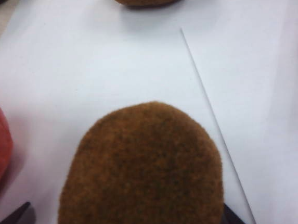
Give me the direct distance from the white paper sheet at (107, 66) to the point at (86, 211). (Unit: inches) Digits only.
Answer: 4.5
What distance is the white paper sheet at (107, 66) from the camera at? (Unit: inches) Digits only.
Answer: 6.5
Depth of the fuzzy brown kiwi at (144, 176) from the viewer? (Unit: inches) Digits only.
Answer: 2.8
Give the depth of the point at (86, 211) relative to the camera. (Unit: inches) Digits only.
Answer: 2.7
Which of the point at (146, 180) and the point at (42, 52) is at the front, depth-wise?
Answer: point at (146, 180)
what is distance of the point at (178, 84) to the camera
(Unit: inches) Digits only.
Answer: 5.7
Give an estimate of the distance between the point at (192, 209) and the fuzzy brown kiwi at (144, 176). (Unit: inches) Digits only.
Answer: 0.7
